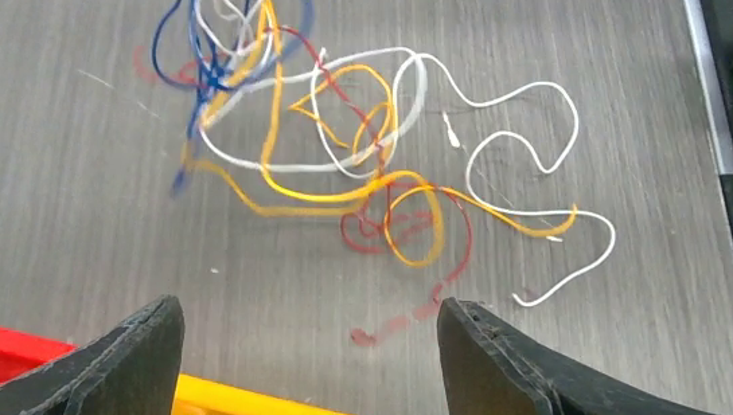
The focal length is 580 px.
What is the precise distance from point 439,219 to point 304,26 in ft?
0.543

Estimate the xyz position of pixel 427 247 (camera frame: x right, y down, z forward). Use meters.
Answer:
(0.034, 0.023, 0.336)

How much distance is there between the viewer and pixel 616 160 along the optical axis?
1.161 feet

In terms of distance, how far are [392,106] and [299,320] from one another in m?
0.147

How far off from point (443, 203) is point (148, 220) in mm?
178

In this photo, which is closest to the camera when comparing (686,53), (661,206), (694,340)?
(694,340)

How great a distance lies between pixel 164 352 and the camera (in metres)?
0.127

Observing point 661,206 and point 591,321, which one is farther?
point 661,206

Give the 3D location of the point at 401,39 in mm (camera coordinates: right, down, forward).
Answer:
(22, -111, 392)

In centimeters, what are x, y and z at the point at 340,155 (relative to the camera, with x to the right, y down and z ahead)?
(-1.6, -3.2, 36.1)

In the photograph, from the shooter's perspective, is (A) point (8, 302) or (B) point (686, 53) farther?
(B) point (686, 53)

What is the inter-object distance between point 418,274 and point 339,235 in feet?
0.168

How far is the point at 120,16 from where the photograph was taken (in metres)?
0.408

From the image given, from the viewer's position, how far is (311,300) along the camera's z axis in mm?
325

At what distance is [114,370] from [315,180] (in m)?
0.264

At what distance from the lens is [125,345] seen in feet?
0.342

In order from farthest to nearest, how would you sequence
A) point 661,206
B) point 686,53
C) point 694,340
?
point 686,53 → point 661,206 → point 694,340

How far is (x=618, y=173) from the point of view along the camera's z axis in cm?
35.0

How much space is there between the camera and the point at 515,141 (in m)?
0.361

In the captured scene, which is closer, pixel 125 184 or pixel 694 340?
pixel 694 340

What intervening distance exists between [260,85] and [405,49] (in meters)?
0.098

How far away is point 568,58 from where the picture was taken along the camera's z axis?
38.3cm

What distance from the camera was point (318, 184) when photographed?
354 millimetres
